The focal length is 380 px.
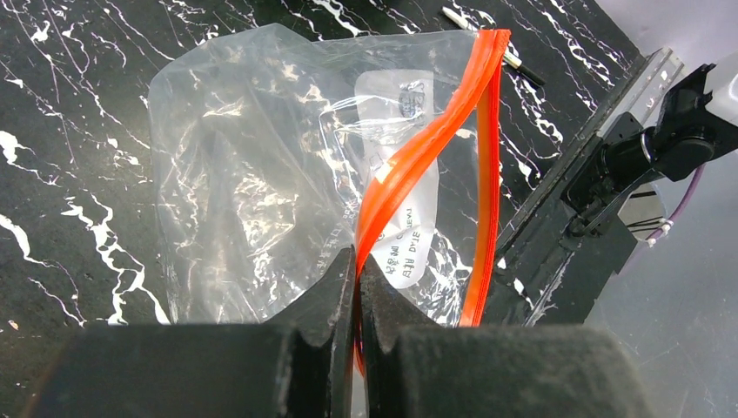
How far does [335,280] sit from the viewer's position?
0.11 meters

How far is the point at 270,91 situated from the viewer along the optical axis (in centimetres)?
35.8

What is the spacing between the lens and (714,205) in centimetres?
54.4

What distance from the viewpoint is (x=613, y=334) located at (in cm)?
42.1

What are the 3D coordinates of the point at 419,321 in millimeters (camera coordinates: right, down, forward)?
(12, 23, 79)

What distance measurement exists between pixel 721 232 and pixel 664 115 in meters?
0.27

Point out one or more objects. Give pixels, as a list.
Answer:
- clear zip-top bag (244, 174)

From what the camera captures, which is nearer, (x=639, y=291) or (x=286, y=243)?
(x=286, y=243)

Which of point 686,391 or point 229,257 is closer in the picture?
point 229,257

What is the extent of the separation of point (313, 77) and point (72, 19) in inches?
8.31

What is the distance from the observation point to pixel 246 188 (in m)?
0.33

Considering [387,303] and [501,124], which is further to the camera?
[501,124]

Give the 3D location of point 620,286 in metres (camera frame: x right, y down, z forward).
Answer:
(0.308, 0.087, 0.444)

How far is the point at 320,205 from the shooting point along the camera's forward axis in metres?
0.35

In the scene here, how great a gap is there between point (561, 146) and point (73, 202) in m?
0.52

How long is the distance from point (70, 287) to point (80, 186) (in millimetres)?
77

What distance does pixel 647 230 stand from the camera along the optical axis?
1.583 ft

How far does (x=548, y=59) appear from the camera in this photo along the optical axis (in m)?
0.51
